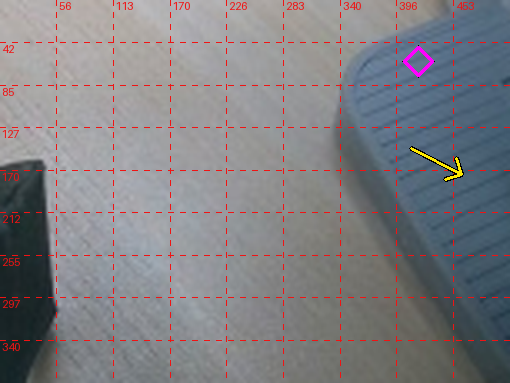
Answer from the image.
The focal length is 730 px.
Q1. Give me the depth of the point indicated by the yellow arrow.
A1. Roughly 11.8 cm.

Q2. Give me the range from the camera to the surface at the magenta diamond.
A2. Roughly 12.6 cm.

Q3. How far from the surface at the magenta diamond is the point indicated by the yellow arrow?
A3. Roughly 2.2 cm.

